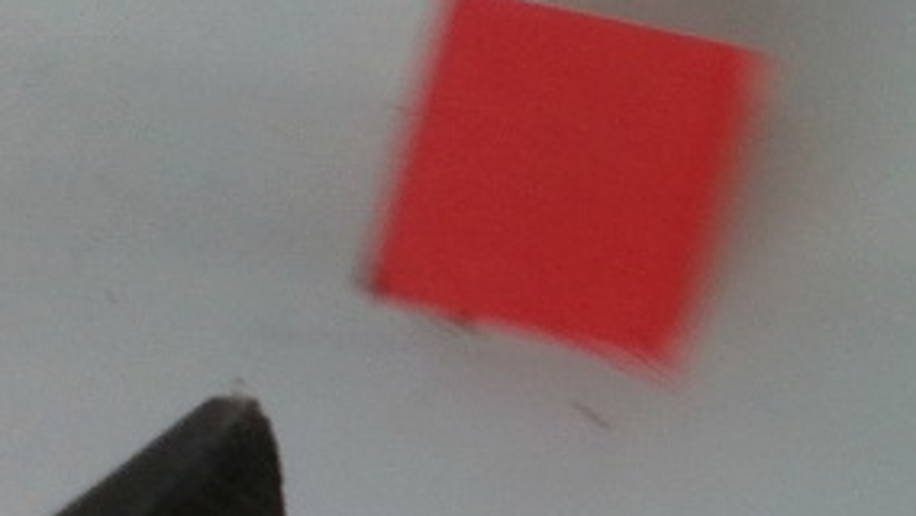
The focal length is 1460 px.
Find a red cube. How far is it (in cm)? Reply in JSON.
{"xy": [562, 182], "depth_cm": 18.1}
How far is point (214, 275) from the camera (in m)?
0.274
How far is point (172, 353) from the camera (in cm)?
27.4
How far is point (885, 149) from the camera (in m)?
0.272
